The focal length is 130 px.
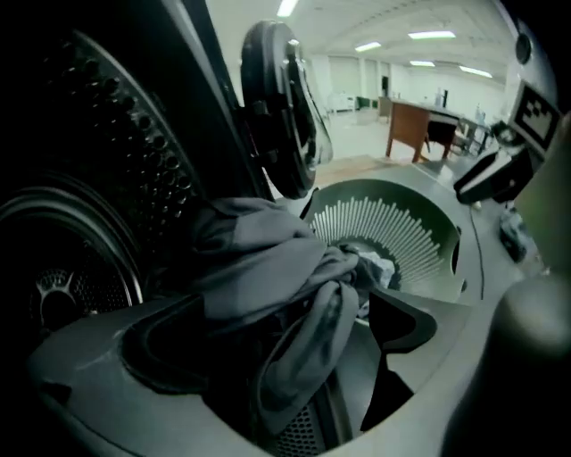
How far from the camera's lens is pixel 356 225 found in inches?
17.07

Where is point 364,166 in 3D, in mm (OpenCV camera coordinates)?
(661, -536, 1032)

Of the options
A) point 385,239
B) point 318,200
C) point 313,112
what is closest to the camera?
point 313,112

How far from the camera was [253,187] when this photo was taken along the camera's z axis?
17.1 cm

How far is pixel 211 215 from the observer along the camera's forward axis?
0.467 ft

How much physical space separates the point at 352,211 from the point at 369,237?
14.8 centimetres

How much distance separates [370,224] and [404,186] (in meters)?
0.173

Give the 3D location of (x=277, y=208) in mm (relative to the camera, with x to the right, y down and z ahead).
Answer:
(-14, -25, 175)

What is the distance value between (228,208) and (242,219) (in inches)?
0.93

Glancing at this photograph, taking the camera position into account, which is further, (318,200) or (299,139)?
(318,200)

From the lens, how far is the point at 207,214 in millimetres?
139

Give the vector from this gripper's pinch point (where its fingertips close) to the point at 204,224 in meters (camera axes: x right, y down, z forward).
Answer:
(-0.102, -0.057, 0.026)

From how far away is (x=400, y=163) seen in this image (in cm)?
91.4

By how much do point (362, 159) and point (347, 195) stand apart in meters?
1.192

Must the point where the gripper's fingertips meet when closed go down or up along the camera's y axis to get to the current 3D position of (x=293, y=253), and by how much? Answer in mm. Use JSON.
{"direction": "up", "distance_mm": 29}

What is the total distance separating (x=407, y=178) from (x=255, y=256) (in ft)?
3.407

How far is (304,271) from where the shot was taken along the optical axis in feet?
0.387

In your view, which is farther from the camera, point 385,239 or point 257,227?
point 385,239

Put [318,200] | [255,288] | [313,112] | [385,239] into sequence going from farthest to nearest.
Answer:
[385,239] > [318,200] > [313,112] > [255,288]

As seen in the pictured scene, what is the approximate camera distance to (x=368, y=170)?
950 mm

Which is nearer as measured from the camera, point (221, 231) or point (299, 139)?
point (221, 231)

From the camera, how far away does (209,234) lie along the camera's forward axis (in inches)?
5.31

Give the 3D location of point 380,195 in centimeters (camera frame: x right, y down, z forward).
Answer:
(24.9, -8.6, 32.1)

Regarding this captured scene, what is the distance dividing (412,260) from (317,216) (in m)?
0.313

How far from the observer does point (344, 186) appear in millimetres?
324

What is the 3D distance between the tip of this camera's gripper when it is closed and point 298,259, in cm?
2.7

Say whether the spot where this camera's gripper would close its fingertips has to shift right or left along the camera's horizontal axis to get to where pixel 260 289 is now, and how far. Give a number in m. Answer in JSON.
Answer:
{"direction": "left", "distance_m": 0.031}
